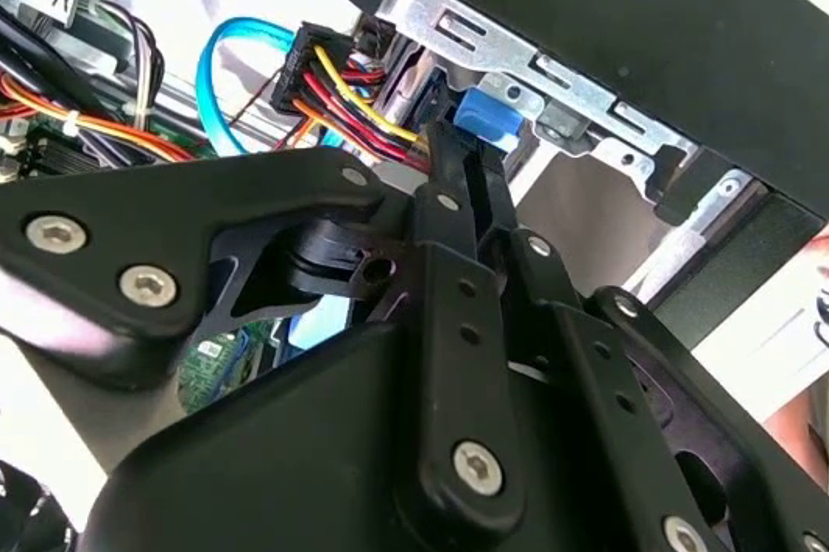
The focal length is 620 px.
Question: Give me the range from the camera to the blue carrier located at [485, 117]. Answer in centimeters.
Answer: 15.2cm from the camera.

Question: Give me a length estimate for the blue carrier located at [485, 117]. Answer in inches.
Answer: Probably 0.7in.

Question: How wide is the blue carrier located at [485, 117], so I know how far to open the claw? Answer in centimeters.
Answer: 1.0cm or so.

